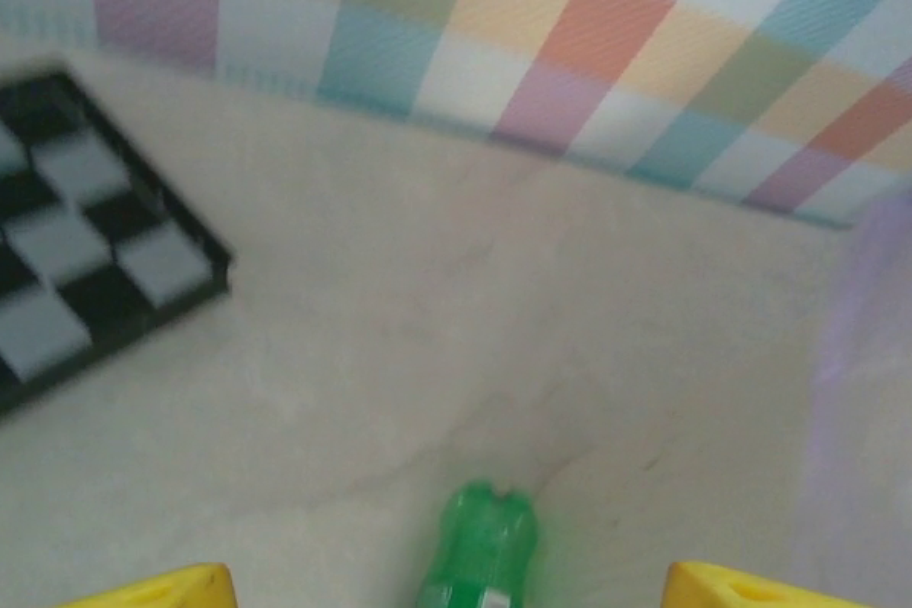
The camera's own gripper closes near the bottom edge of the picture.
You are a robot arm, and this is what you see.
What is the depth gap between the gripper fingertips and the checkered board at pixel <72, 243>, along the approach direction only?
~27.7 centimetres

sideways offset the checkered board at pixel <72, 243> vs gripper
Left 21.7 centimetres

